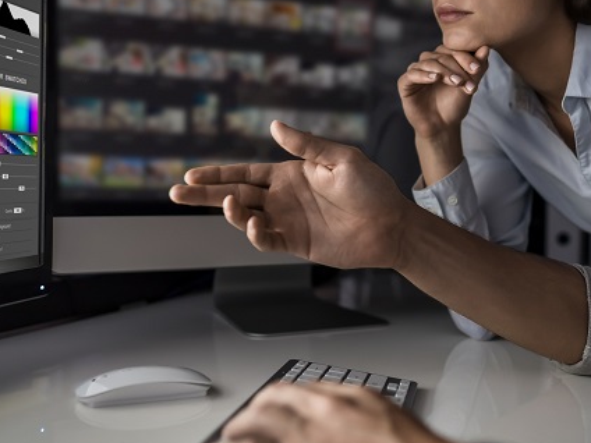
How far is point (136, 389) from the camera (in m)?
0.85
